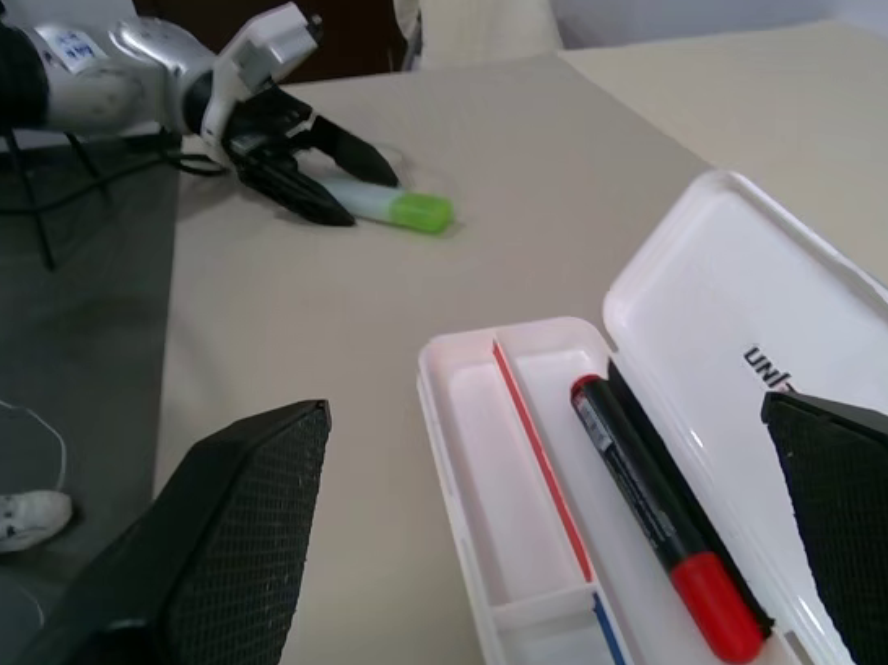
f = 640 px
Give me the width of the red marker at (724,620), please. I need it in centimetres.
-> 1.6 centimetres
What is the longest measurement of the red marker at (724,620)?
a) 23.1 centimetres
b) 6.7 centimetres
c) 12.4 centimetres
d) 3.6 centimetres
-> c) 12.4 centimetres
